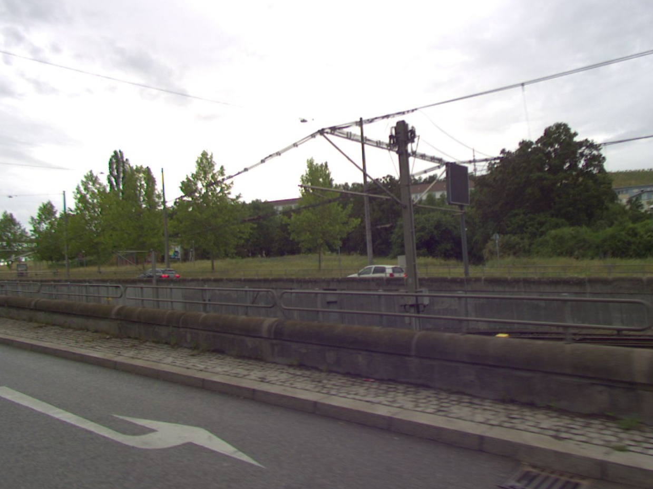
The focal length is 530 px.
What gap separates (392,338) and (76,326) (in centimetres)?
1269

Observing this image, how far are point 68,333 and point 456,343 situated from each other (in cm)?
1203

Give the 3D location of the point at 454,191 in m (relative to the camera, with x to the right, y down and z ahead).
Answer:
(7.82, -3.12, 31.66)

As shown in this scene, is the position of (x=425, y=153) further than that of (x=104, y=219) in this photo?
No

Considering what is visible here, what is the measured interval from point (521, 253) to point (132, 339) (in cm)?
4005

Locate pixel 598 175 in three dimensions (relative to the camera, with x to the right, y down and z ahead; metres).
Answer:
(25.61, -6.33, 48.27)

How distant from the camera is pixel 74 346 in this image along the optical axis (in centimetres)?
964

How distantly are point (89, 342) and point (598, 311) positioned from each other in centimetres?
1704

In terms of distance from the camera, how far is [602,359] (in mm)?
12461

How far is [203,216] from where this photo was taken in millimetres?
52600

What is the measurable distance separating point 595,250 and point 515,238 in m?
7.10

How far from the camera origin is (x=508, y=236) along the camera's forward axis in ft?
151

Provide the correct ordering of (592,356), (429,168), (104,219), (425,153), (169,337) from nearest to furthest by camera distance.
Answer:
(169,337) < (592,356) < (425,153) < (429,168) < (104,219)

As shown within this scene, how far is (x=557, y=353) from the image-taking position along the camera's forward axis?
14.3 metres

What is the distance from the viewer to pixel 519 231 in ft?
153

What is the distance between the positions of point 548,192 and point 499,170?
16.9ft

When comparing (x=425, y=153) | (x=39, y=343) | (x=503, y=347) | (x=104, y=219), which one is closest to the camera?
(x=39, y=343)

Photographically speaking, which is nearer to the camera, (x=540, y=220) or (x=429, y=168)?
(x=429, y=168)

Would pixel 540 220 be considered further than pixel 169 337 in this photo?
Yes

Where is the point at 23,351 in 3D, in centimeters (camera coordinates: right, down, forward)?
(-561, 196, 1006)

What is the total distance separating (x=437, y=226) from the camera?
56.4m

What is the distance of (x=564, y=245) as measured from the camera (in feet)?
136

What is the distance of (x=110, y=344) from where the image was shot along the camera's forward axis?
31.9 ft
